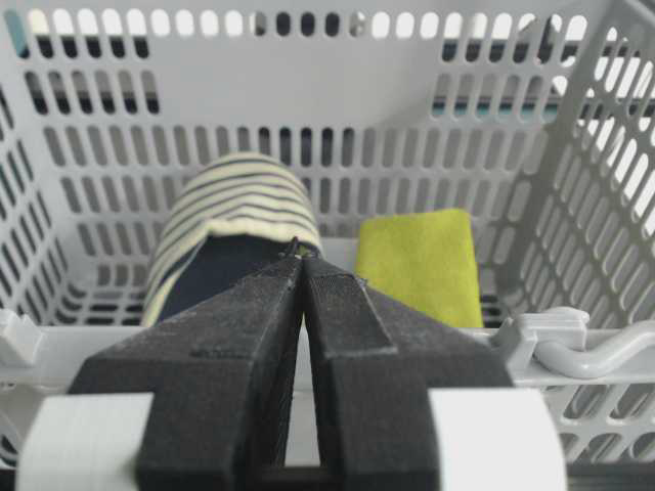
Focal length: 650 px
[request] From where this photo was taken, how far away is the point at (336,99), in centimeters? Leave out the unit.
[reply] 47.4
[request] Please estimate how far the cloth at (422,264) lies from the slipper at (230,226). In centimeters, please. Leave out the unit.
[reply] 12.8
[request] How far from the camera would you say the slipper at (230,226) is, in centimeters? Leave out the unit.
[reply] 40.3
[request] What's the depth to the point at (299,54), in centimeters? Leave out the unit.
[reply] 45.0
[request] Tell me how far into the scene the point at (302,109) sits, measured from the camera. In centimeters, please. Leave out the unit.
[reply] 47.8
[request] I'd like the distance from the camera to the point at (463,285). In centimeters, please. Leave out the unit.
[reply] 41.3
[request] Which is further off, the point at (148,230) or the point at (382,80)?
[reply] point at (148,230)
